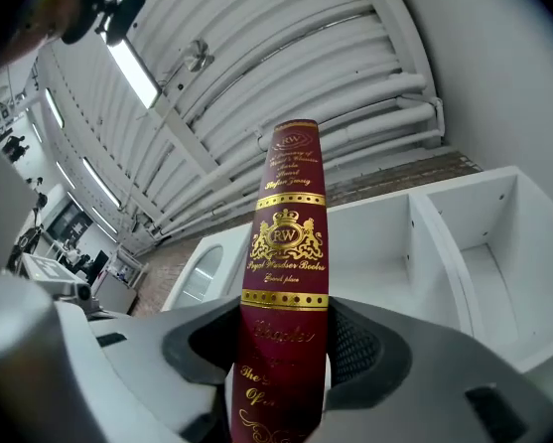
| the book depth from viewpoint (inches) | 2.9 |
| farther item, the spot at pixel (310,252) vs the spot at pixel (272,180) | spot at pixel (272,180) |
| nearer item, the spot at pixel (226,132) vs the spot at pixel (291,137) | spot at pixel (291,137) |
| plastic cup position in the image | No plastic cup visible |
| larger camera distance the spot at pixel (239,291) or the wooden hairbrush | Not in view |
